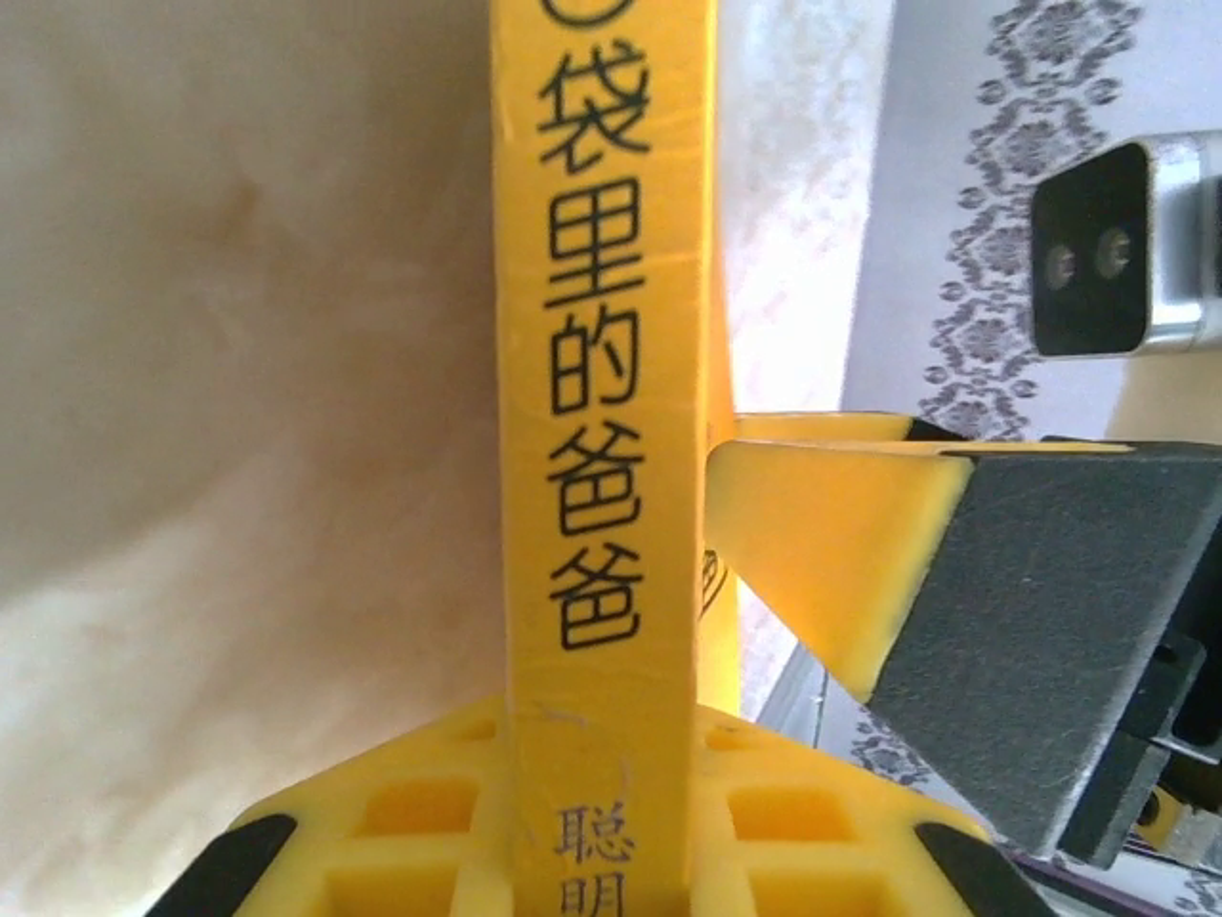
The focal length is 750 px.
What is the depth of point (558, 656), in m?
0.051
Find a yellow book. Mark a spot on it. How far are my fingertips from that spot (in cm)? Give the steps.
Where the fingertips would meet: at (604, 739), depth: about 9.4 cm
Yellow book: at (600, 81), depth: about 4.5 cm
Ahead = object depth - fingertip depth = 4.5 - 9.4 = -4.9 cm
Right of the fingertips: about -0.1 cm
Down from the fingertips: about -5.8 cm
Distance = sqrt(ahead^2 + right^2 + down^2) = sqrt((-4.9)^2 + (-0.1)^2 + (-5.8)^2) = 7.6 cm
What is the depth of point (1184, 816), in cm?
11.6
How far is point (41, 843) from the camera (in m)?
0.098
